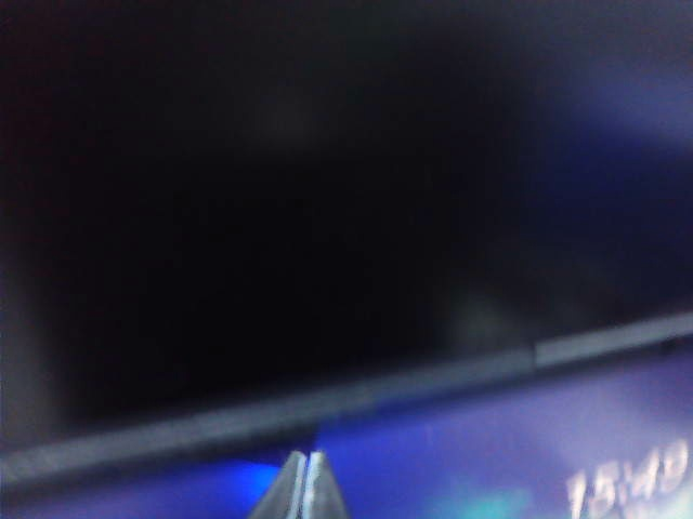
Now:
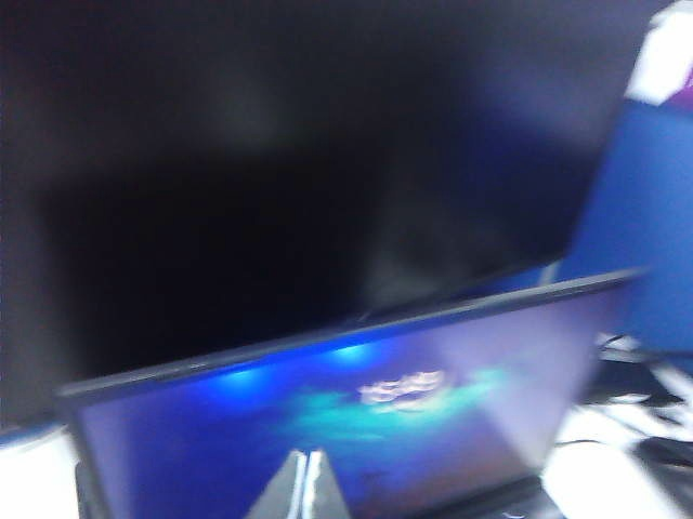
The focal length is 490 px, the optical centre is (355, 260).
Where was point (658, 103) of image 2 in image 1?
out of view
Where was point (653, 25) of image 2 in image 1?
out of view
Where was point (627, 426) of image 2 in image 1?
out of view
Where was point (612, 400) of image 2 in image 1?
out of view
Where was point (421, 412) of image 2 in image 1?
out of view
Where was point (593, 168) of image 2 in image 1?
out of view
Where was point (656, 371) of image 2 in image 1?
out of view
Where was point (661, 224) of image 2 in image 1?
out of view
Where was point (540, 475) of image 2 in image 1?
out of view
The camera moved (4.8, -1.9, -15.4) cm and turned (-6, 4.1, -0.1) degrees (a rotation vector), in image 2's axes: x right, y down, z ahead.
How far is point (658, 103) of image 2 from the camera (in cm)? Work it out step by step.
Same point in image 1: out of view, so can't triangulate
Depth ≈ 66.7 cm
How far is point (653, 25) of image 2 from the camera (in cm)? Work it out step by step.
Same point in image 1: out of view, so can't triangulate
Depth ≈ 44.8 cm
